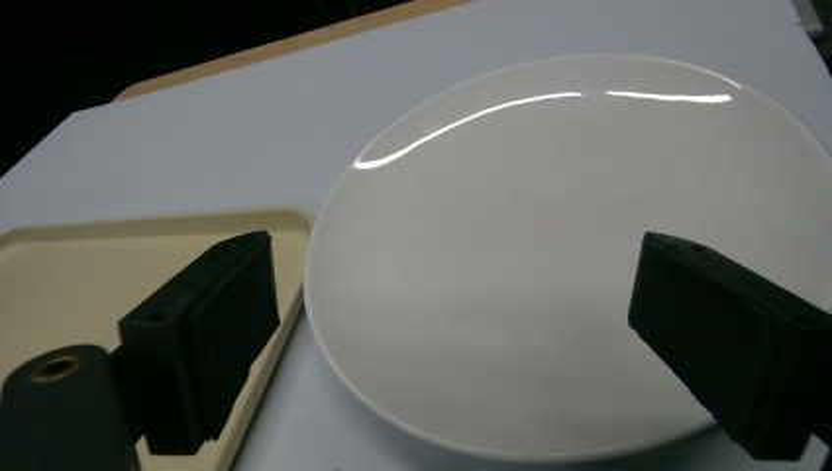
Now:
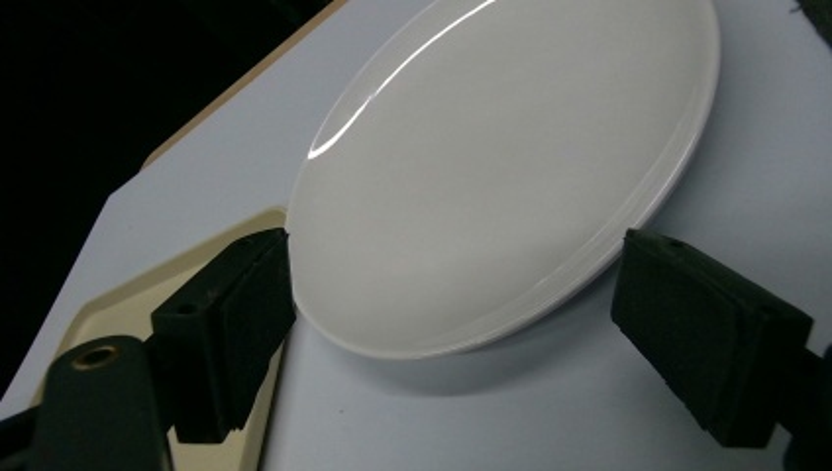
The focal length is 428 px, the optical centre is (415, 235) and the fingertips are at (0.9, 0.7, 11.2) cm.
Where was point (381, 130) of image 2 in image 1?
[441, 166]
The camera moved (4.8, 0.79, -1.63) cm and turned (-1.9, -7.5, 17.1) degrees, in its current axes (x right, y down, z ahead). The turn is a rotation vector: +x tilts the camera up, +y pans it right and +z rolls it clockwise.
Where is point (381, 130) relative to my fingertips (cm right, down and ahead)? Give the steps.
Same point in image 1: (441, 166)
Lens distortion: small
With the camera's turn undone = (441, 166) rotated by (1.9, 7.5, -17.1) degrees = (473, 137)
Parallax in x = 473 − 381 = 92 px
Pixels from centre = 473 − 415 = 58 px
Depth = (focal length × move right − pixels from centre × move ahead) ÷ parallax = (428 × 4.8 − 58 × (-1.63)) ÷ 92 = (2054.4 − (-94.54)) ÷ 92 = 2148.94 ÷ 92 = 23.4 cm
Right of the camera = (x − centre x) × depth ÷ focal length = (381 − 415) × 23.4 ÷ 428 = -1.9 cm
Down from the camera = (y − centre y) × depth ÷ focal length = (130 − 235) × 23.4 ÷ 428 = -5.7 cm
From the fingertips = (right, down, depth) − fingertips = (-1.9, -5.7, 23.4) − (0.9, 0.7, 11.2) = (-2.8, -6.4, 12.2) cm
If I closed now, would that point be between the fingertips? no
